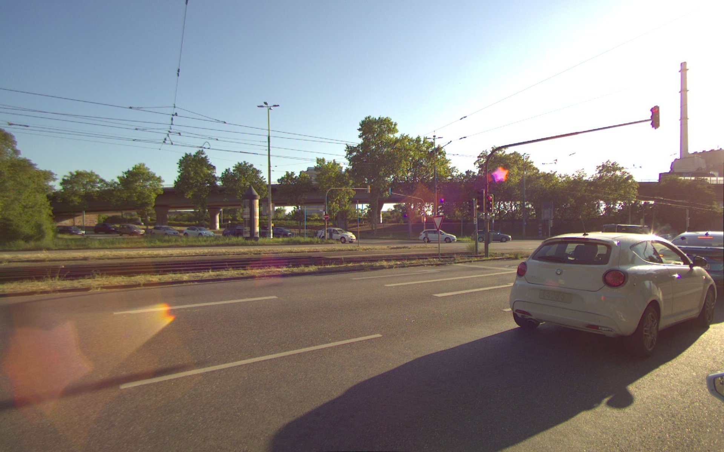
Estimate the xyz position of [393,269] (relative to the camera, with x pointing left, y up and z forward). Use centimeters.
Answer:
(-99, -137, 1301)

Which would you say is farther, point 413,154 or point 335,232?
point 413,154

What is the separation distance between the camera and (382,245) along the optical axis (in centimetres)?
2806

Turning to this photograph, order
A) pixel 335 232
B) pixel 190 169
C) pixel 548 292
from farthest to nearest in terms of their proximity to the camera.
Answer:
1. pixel 190 169
2. pixel 335 232
3. pixel 548 292

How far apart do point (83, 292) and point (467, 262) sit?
41.8 ft

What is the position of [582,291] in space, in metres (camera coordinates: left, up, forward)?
(-2.67, -0.74, 4.54)

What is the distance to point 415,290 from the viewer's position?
8719mm

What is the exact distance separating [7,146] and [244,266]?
3743 cm

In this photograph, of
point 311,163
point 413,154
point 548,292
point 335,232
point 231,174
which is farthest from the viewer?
point 231,174

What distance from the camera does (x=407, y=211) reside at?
2426 inches

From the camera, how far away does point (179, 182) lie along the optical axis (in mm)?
70590

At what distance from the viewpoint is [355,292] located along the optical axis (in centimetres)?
828

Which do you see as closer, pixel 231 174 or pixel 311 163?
pixel 311 163

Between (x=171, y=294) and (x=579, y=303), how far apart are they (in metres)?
7.65

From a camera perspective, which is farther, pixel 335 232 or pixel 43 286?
pixel 335 232

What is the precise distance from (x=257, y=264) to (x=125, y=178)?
75159 millimetres

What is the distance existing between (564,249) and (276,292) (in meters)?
5.87

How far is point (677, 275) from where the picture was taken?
17.1 feet

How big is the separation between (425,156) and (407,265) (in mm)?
49218

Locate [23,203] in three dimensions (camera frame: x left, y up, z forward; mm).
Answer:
(38062, 2698, 41365)

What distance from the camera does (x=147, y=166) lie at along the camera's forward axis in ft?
261

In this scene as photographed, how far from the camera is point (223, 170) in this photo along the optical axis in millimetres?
76372

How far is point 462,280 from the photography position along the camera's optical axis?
10.3m
